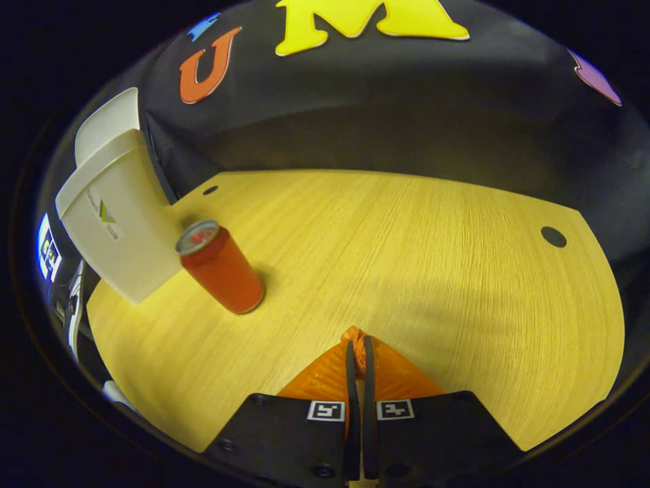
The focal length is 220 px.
(1) How far does the camera sit from the desk at pixel (x=413, y=257)? Use centimetres.
Solution: 24.2 cm.
(2) Estimate depth: the spot at pixel (x=384, y=369). Use centimetres.
Solution: 9.8 cm.
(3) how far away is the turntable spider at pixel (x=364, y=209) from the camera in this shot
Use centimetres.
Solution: Turntable spider not visible.
(4) which is deeper the spot at pixel (x=369, y=188) or the pop can
Solution: The spot at pixel (x=369, y=188).
(5) Work out how far the spot at pixel (x=401, y=366) is from the camera's viewpoint. Use centimetres.
Solution: 9.9 cm.
